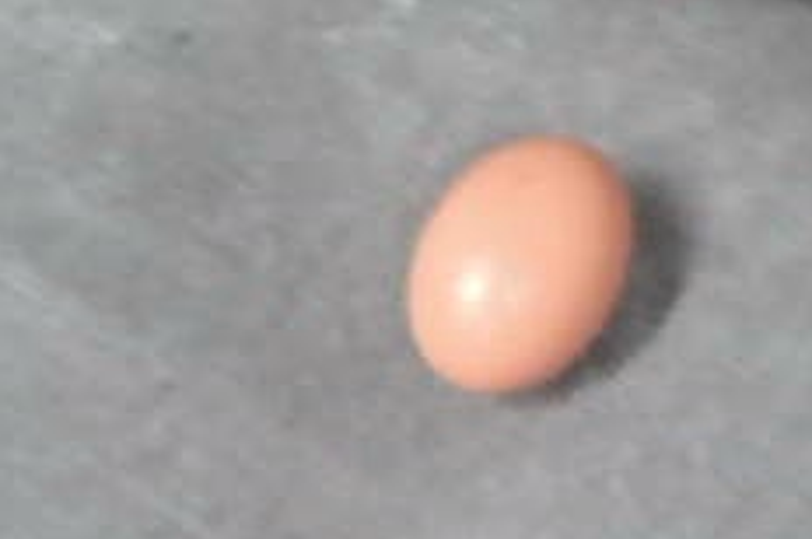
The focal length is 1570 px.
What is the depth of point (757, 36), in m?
0.371
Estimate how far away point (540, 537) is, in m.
0.336
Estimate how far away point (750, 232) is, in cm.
35.1
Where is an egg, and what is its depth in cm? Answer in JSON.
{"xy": [523, 264], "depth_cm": 32.2}
